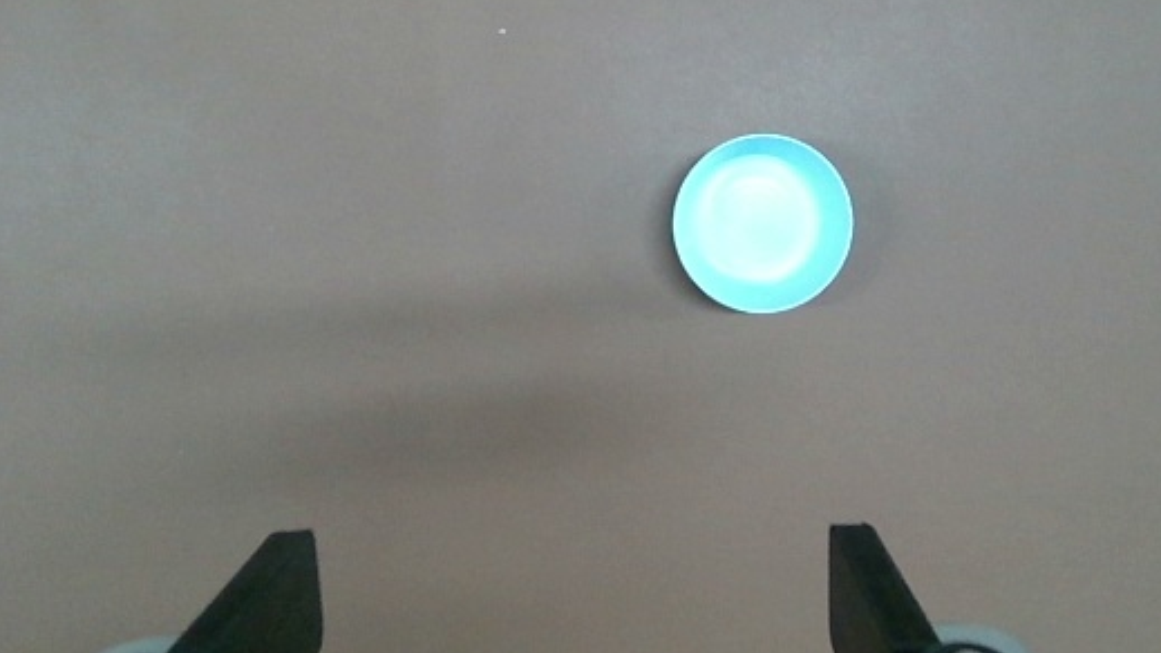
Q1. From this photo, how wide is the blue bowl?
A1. 12.3 cm

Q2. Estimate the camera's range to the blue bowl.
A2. 61.7 cm

